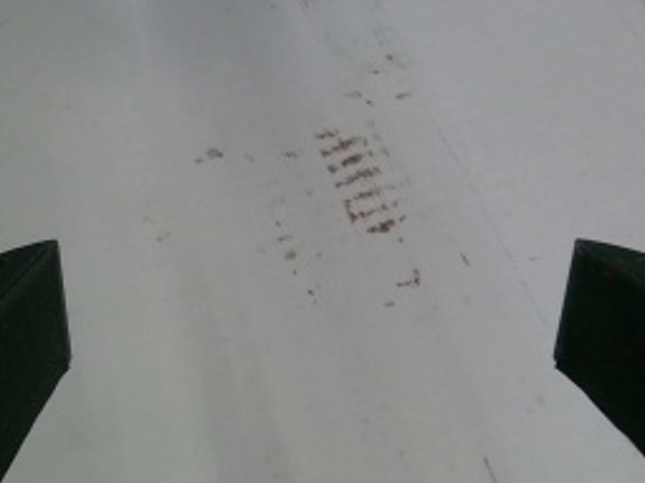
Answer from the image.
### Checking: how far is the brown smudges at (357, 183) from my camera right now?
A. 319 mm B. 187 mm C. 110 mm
A. 319 mm

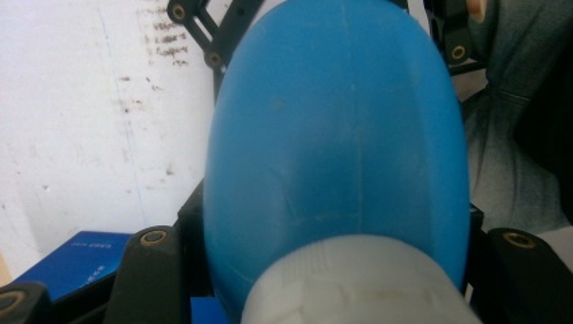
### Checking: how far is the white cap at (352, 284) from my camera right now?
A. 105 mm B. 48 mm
B. 48 mm

